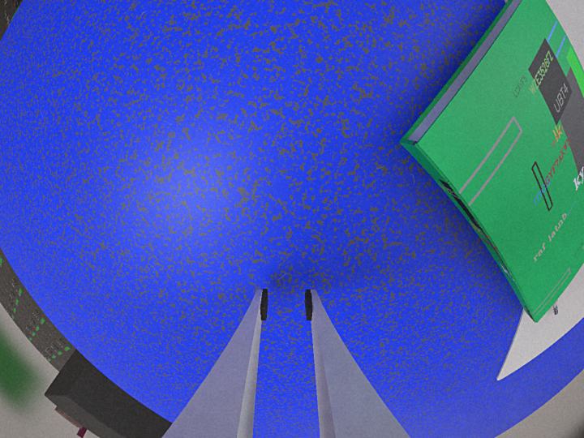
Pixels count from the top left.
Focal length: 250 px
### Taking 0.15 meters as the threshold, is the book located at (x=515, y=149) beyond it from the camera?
No.

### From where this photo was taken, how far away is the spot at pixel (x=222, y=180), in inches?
4.1 inches.

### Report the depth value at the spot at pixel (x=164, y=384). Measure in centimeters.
17.3 centimeters.

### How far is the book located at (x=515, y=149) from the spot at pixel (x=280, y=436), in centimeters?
32.6 centimeters.

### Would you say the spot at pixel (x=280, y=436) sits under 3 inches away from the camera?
No.

